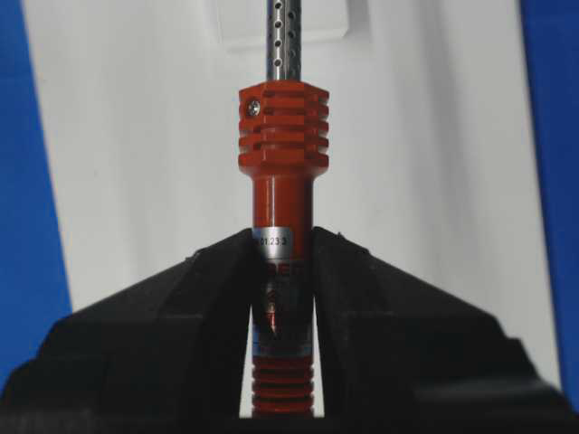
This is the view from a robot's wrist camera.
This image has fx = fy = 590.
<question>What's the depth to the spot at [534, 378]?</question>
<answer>That's 2.8 inches.</answer>
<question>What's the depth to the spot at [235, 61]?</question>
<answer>That's 10.5 inches.</answer>
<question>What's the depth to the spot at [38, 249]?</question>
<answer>That's 10.6 inches.</answer>
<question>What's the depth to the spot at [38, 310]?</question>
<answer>That's 10.6 inches.</answer>
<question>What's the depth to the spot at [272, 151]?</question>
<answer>That's 6.0 inches.</answer>
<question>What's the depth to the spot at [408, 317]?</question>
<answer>That's 3.3 inches.</answer>
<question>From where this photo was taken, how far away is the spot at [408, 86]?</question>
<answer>Its depth is about 10.7 inches.</answer>
